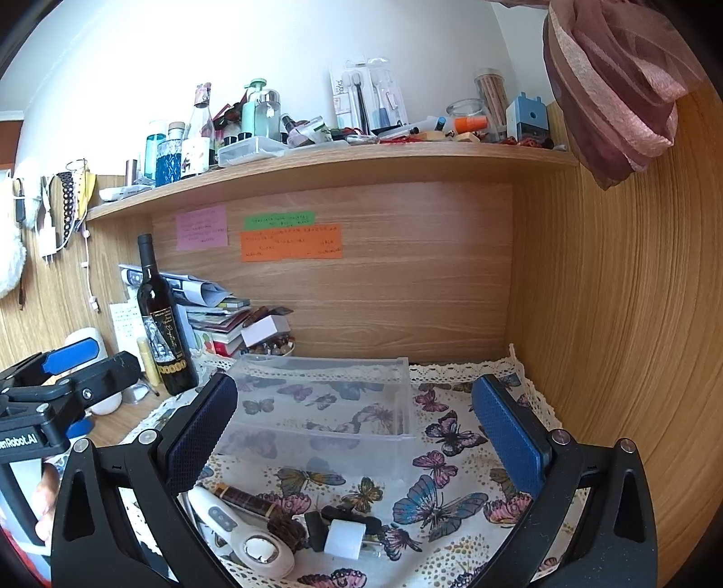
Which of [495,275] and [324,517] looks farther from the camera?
[495,275]

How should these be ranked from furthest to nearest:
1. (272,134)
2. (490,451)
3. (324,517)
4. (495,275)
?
(495,275) → (272,134) → (490,451) → (324,517)

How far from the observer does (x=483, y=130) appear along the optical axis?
0.823 feet

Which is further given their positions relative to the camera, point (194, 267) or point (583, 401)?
point (194, 267)

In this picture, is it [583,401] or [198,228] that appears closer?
[583,401]

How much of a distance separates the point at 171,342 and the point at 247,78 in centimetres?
55.5

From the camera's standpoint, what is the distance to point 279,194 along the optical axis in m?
0.481

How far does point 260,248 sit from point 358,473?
0.429 m

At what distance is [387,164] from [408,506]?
36.9 cm

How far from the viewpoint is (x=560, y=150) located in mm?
214

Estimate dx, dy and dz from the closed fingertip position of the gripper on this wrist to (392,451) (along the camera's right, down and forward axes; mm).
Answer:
(36, 114, 119)

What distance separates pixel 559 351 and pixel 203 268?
66.8 cm

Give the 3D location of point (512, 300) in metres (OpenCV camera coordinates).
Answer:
(0.290, 0.000, 0.454)

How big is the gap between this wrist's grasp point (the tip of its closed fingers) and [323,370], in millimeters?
310

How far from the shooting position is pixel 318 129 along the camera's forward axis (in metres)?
0.238

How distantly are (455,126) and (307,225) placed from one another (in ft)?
1.026

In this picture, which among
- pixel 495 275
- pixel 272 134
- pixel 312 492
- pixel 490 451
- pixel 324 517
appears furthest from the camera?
pixel 495 275

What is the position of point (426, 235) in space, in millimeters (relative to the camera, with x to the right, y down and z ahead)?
(127, -113, 471)

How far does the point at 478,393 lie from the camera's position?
0.100m

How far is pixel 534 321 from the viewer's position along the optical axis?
362 millimetres

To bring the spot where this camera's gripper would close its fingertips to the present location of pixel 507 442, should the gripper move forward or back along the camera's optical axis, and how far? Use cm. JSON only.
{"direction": "back", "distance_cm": 5.7}

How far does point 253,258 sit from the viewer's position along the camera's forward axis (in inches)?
20.79

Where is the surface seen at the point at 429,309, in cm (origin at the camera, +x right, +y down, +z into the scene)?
(13.9, 1.7, 50.7)

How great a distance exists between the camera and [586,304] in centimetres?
23.0

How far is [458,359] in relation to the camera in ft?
1.724

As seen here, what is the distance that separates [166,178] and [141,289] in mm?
189

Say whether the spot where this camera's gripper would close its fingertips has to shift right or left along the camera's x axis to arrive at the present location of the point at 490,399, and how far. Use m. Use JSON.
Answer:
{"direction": "right", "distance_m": 0.049}
